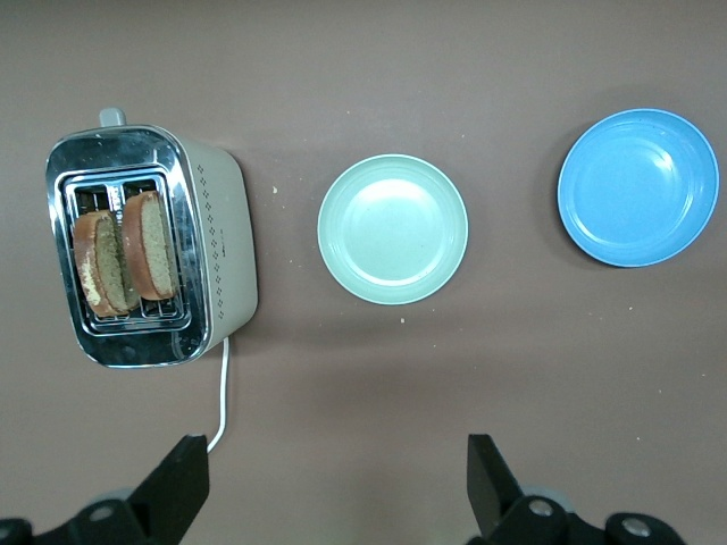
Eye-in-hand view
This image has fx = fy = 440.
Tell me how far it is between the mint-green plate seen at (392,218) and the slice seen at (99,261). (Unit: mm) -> About 348 mm
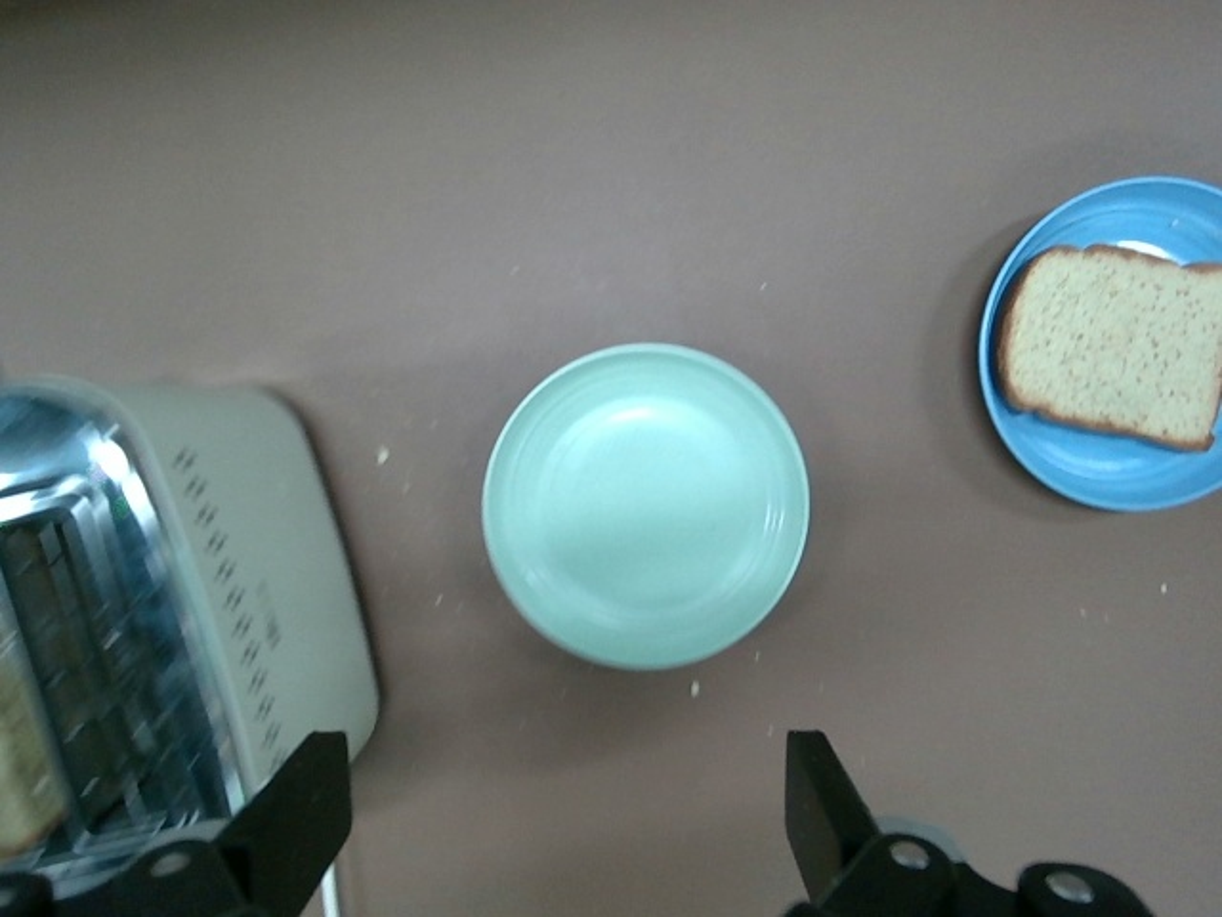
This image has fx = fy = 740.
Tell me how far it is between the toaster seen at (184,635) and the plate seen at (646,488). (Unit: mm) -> About 264 mm
